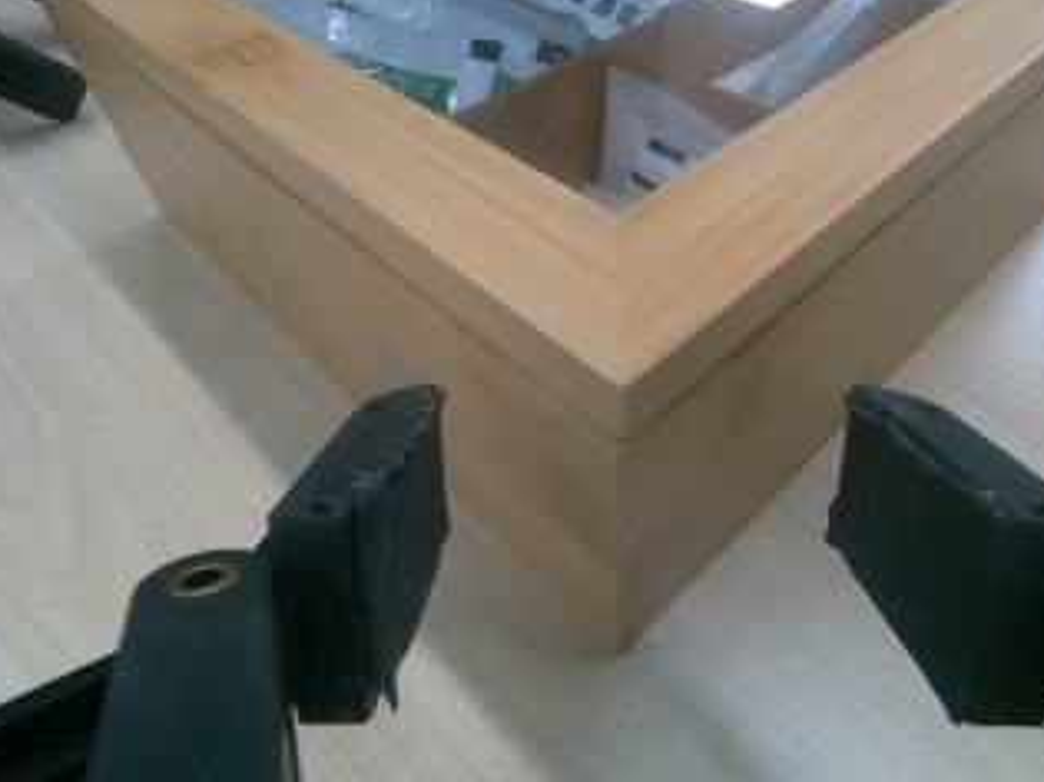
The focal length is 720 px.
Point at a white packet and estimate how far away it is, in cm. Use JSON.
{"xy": [780, 77], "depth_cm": 16.6}
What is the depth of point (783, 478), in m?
0.169
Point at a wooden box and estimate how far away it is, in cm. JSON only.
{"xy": [647, 339], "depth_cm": 9.1}
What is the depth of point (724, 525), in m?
0.152
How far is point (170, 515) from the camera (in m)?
0.176
